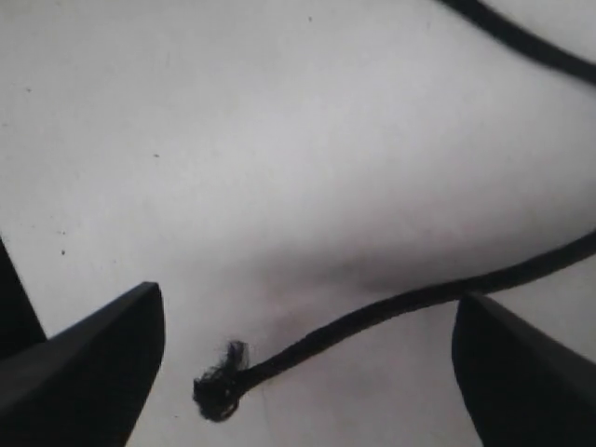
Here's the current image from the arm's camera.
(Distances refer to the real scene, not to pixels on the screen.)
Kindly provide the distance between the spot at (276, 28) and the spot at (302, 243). 8.1 cm
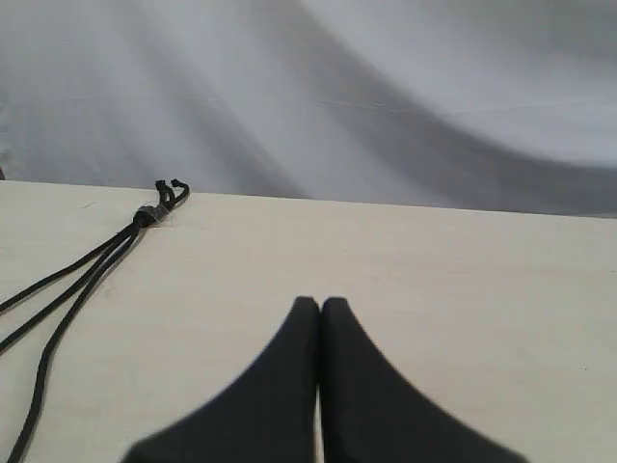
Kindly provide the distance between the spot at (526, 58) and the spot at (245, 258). 61.8 cm
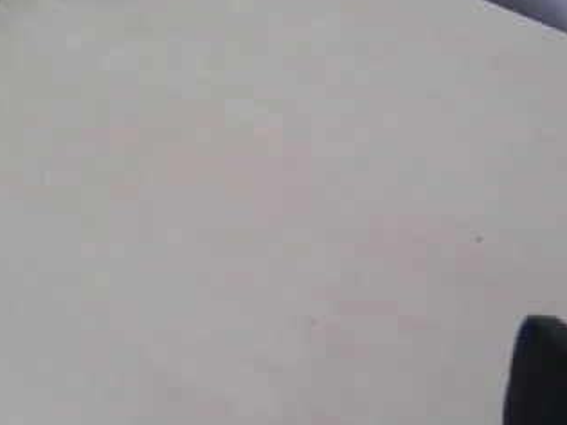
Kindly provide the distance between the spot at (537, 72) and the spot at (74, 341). 28.0 cm
